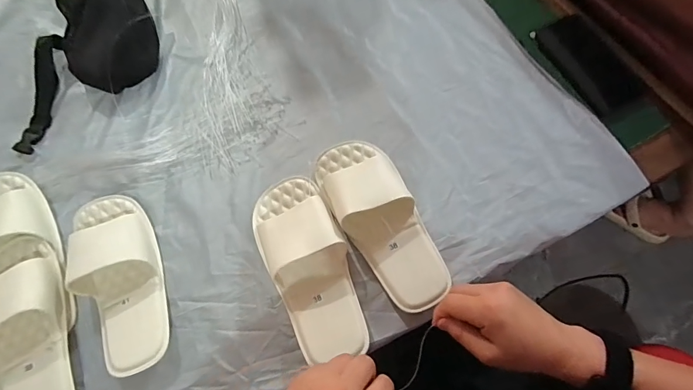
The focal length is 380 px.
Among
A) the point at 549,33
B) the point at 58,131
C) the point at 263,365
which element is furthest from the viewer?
the point at 549,33

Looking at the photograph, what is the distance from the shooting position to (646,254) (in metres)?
1.12

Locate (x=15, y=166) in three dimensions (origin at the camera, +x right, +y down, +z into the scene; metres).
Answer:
(-0.488, -0.041, 0.560)

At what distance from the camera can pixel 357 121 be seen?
21.43 inches

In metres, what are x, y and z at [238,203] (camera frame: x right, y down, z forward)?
(-0.146, 0.011, 0.516)

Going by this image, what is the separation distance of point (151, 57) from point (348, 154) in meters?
0.36

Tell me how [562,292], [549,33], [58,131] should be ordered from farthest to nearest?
[562,292], [549,33], [58,131]

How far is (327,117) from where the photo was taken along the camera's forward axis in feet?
1.81

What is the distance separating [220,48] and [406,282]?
1.480 feet

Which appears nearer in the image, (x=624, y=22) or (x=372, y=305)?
(x=372, y=305)

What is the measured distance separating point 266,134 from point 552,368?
438 millimetres

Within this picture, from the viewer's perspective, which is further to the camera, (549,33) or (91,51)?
(549,33)

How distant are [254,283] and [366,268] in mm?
142

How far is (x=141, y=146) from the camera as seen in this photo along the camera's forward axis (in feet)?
1.82

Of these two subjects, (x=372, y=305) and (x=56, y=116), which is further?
(x=56, y=116)

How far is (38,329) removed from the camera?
1.495 ft

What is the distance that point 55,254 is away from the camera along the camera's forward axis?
0.49 metres

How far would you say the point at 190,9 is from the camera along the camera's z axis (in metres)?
0.64

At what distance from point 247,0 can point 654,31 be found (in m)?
0.59

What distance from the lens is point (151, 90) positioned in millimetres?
588

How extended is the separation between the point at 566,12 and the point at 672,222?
2.644 ft

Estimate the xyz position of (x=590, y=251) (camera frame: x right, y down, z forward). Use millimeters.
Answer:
(731, 170, 1147)

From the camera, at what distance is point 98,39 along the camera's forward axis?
557 mm
